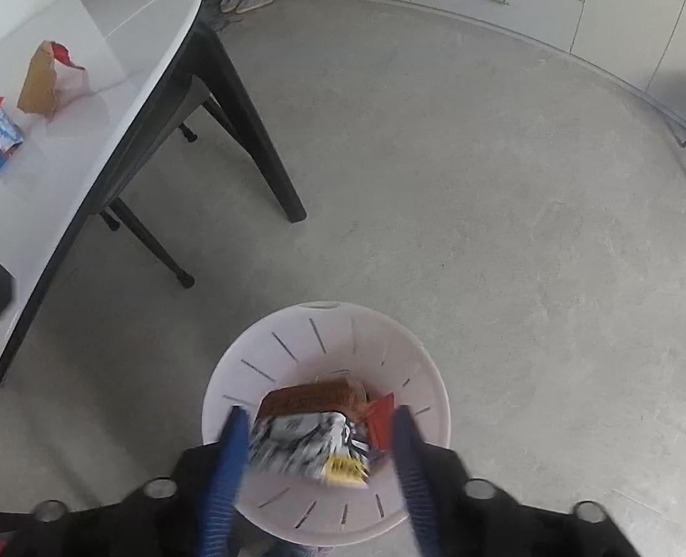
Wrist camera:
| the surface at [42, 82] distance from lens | 0.250 m |
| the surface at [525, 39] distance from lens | 1.410 m |
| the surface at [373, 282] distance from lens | 0.983 m |
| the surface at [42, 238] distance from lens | 0.214 m |
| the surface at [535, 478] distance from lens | 0.735 m |
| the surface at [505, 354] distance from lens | 0.869 m |
